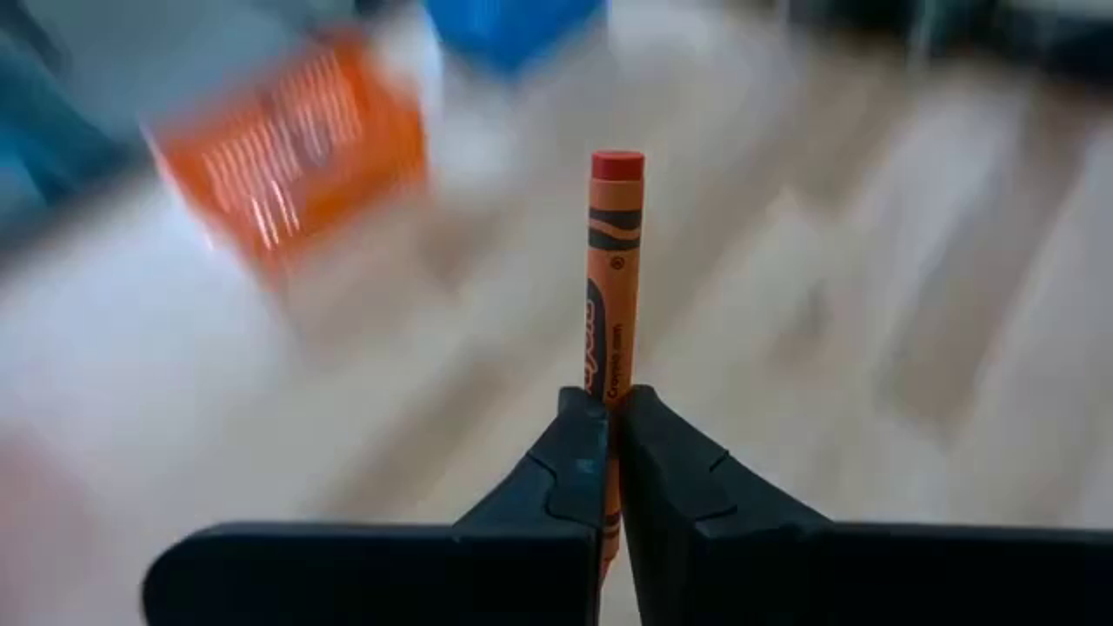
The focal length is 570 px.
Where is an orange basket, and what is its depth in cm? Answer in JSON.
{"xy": [287, 153], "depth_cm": 39.8}
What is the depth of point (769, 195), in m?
0.340
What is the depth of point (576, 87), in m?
0.412
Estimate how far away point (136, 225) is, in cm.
37.1
